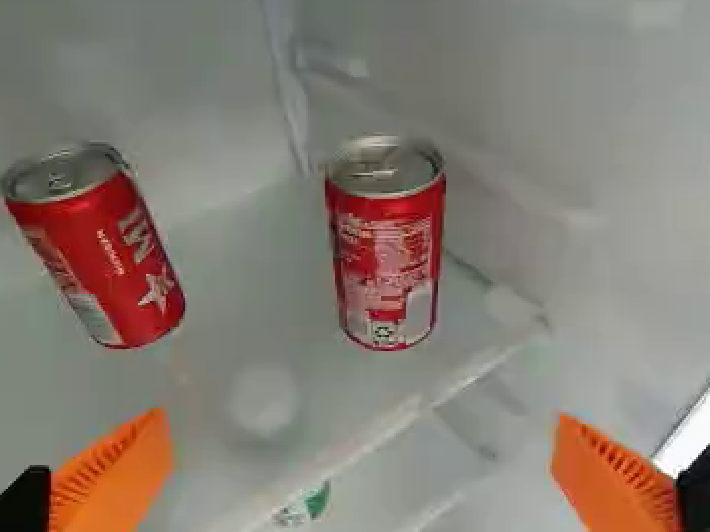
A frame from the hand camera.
The true length of the likeliest red metal can at pixel 386,183, not its pixel size, is 11.0 centimetres.
The width across the likeliest red metal can at pixel 386,183 works out to 5.2 centimetres.
The fridge is at a depth of 16.7 centimetres.
The distance between the camera and the likeliest red metal can at pixel 386,183 comes out to 20.9 centimetres.
